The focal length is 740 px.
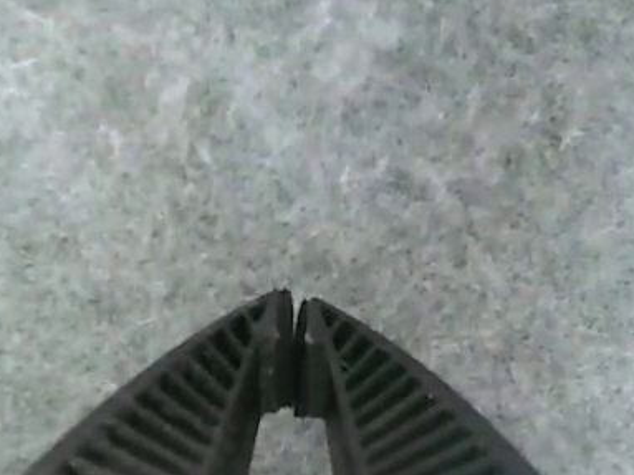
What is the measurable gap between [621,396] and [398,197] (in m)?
0.060

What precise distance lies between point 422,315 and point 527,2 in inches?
2.52

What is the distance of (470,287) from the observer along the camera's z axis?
14.0 cm

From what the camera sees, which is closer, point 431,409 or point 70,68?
point 431,409

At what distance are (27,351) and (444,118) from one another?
8.3 centimetres

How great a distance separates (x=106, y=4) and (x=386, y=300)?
7.2 centimetres

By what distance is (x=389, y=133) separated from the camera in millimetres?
137

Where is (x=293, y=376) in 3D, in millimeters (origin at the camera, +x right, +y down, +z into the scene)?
(-4, 22, 122)

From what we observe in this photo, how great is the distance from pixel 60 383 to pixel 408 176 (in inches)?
2.75

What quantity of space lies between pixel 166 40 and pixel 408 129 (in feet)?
0.151

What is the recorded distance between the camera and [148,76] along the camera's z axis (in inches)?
5.09

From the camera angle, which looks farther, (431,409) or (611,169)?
(611,169)

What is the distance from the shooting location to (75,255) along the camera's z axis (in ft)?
0.419

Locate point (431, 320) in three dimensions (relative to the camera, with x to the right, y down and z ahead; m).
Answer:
(0.021, 0.015, 0.139)

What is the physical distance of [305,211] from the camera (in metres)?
0.134

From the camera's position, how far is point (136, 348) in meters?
0.129

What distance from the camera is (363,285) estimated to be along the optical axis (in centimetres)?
13.6

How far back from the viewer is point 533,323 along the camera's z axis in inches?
5.61

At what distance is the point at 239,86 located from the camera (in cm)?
13.2

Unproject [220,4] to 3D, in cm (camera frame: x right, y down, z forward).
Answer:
(-1.7, -4.1, 13.1)
